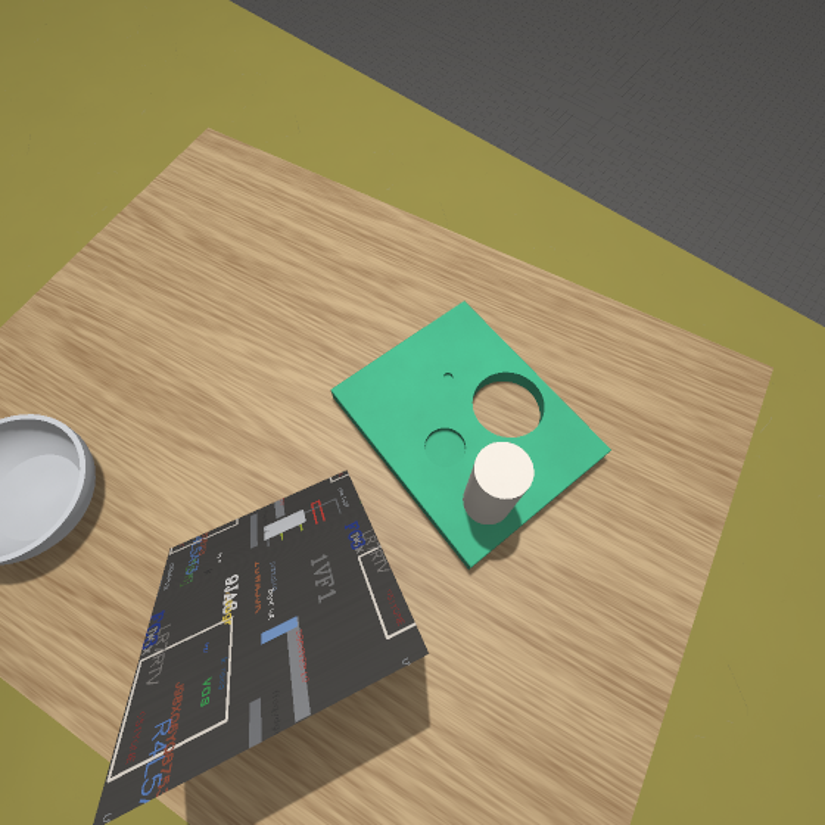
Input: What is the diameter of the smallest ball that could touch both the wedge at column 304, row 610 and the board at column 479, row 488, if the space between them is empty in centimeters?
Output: About 2.4 centimetres
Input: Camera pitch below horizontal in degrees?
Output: About 67°
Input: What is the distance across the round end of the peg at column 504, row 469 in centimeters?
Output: About 3.1 centimetres
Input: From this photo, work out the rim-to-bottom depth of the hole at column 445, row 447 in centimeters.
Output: About 0.5 centimetres
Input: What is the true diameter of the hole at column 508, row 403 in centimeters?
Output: About 5.1 centimetres
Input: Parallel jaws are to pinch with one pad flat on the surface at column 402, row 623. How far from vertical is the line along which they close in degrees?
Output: About 46°
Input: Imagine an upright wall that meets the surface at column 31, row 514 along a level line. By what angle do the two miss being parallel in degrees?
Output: About 90°
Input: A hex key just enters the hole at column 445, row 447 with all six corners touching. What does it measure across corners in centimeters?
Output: About 2.8 centimetres
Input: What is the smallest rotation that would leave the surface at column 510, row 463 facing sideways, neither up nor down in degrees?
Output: About 90°
